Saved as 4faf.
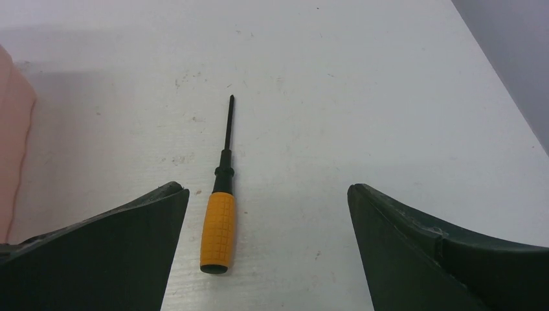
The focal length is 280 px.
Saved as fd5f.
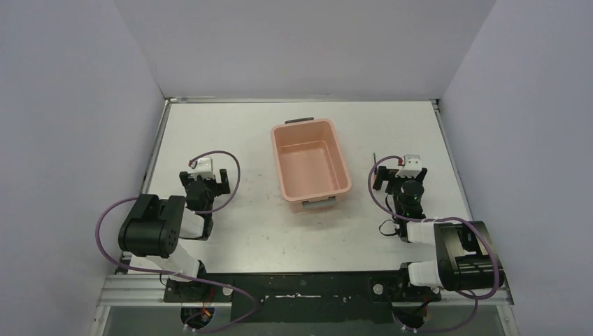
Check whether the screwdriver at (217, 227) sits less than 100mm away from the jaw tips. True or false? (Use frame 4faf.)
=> true
